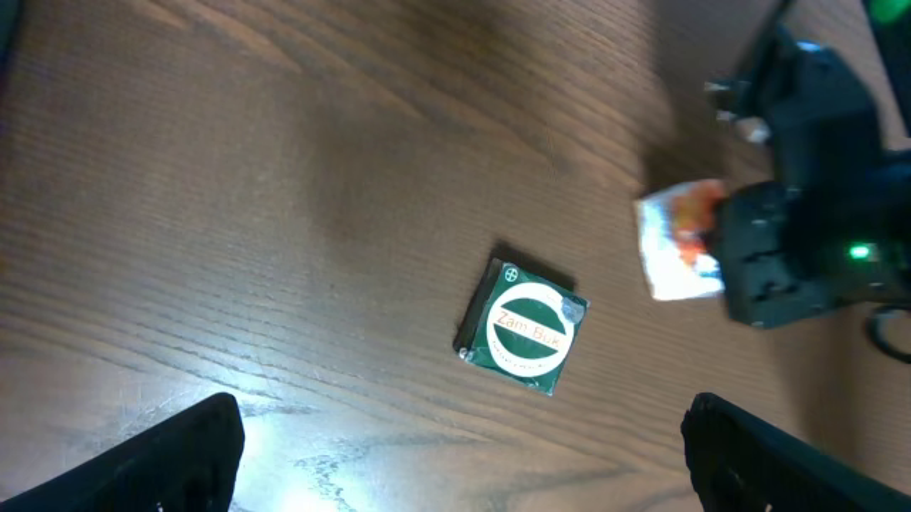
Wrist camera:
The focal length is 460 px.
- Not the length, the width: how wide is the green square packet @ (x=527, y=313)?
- 6.5 cm
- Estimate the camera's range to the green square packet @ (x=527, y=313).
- 27.0 cm
